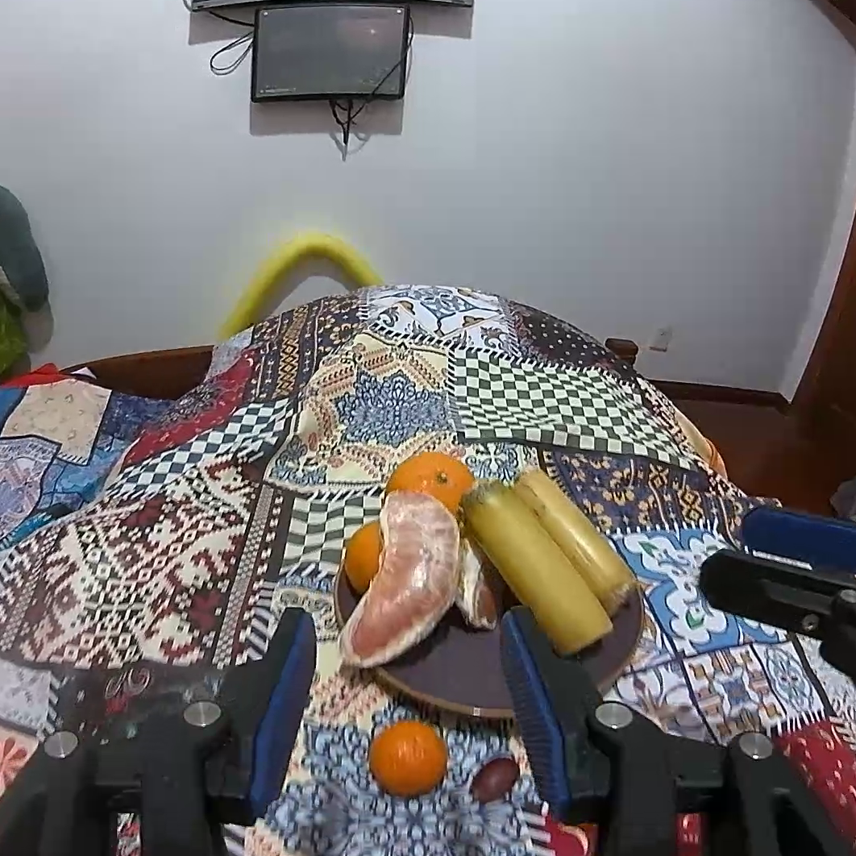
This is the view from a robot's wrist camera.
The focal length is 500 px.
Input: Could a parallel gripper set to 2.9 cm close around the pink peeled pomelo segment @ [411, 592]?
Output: Nope
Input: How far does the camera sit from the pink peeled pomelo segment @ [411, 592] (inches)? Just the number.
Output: 9.9
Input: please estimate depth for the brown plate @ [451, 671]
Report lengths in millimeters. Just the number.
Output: 262
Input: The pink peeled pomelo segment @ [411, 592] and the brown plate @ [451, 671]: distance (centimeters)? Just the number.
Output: 5.4
